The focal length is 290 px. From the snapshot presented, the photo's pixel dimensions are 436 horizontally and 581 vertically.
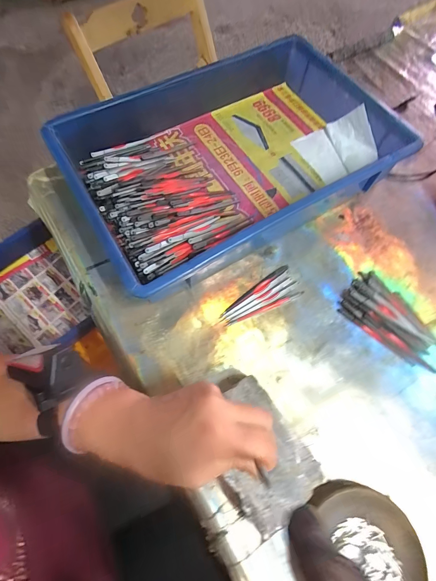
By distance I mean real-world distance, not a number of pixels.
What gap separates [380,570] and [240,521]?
134 millimetres

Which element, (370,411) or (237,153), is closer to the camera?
(370,411)

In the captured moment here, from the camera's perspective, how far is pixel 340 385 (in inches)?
13.19

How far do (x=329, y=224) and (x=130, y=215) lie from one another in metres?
0.275

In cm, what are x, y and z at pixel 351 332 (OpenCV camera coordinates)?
(16.5, 5.1, 36.0)

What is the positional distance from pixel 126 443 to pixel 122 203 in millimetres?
281

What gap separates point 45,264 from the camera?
2.331 feet

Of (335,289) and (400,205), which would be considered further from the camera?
(400,205)

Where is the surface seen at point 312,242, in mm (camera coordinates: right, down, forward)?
(131, -67, 407)

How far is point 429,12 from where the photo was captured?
0.642 metres

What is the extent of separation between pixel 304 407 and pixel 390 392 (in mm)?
103

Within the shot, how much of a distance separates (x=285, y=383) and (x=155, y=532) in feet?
0.884

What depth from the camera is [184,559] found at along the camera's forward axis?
14.37 inches

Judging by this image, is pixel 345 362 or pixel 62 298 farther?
pixel 62 298

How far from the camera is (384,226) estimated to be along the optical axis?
0.423m

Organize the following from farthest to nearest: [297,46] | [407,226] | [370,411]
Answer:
1. [297,46]
2. [407,226]
3. [370,411]

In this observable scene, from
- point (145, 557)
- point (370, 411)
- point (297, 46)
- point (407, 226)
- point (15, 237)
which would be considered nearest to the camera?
point (370, 411)

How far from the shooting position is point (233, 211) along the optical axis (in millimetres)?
411

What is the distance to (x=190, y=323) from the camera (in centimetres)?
35.9

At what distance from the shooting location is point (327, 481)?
0.296m

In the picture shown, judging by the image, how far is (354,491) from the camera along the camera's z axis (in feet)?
0.957

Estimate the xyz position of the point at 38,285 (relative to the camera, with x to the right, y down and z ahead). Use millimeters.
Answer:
(-424, -11, 688)

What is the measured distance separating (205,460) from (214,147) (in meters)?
0.433
